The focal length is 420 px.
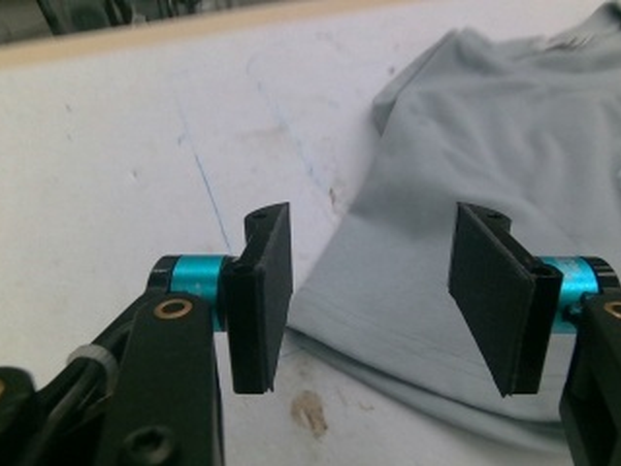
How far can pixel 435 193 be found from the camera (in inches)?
8.31

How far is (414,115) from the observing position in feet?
0.79

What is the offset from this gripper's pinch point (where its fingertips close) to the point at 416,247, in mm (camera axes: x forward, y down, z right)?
(82, 0, 32)

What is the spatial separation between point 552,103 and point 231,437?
251mm

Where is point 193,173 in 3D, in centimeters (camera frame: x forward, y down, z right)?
(22.6, -3.1, -6.2)

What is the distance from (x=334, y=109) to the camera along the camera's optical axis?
0.26 metres

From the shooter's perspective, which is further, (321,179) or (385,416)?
(321,179)

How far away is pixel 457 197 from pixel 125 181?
0.554 feet

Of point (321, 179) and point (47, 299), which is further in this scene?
point (321, 179)

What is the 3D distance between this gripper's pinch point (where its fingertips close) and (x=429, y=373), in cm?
7.0

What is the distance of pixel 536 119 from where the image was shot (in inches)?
9.37

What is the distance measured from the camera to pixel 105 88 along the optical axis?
0.27 metres

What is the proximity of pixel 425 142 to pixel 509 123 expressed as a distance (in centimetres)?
5.6

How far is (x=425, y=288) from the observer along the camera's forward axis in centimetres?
18.0

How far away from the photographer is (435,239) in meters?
0.20

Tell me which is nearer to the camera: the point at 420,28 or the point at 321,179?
the point at 321,179

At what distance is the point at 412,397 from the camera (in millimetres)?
151

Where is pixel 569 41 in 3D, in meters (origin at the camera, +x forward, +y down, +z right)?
(0.304, -0.145, 0.196)

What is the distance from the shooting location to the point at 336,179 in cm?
22.2

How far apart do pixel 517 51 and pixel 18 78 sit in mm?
341

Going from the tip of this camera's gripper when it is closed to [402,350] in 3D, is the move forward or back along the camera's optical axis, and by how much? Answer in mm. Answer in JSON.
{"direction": "forward", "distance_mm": 50}

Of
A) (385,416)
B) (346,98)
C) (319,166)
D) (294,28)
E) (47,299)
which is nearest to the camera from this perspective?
(385,416)

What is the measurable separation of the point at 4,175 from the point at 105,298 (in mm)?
103

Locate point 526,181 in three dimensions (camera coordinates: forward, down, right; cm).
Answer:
(20.5, -2.6, 10.9)

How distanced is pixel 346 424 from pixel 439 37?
0.29 metres

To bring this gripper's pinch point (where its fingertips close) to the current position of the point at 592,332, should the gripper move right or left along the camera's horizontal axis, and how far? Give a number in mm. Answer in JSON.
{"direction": "right", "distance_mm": 30}

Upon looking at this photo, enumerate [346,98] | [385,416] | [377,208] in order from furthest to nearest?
[346,98], [377,208], [385,416]
